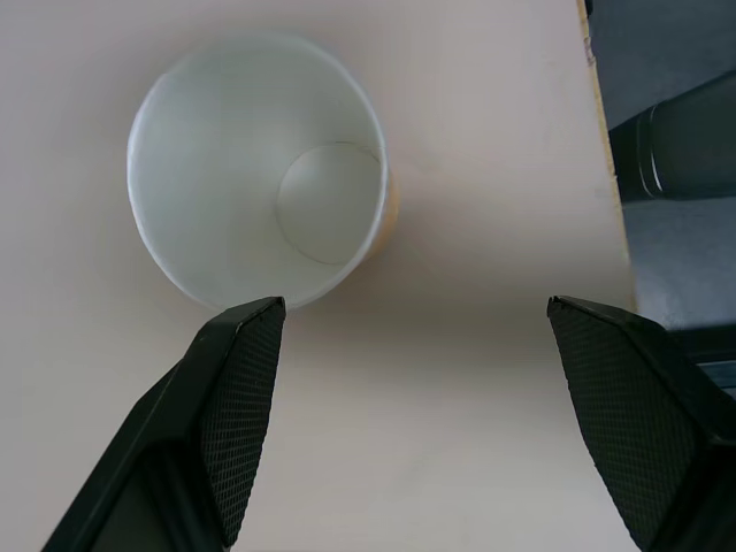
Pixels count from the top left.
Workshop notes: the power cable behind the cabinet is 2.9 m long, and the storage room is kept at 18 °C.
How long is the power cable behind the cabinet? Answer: The power cable behind the cabinet is 2.9 m long.
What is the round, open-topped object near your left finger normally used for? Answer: Holding drinks
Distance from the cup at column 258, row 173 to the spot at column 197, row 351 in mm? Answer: approximately 127 millimetres
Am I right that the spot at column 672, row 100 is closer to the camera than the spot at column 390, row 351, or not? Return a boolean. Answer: false
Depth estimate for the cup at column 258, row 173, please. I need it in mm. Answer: approximately 185 millimetres
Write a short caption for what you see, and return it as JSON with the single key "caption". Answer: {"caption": "An empty white-lined cup on a pale tabletop, seen between two dark gripper fingers"}
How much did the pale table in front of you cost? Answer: Can't tell from the photo
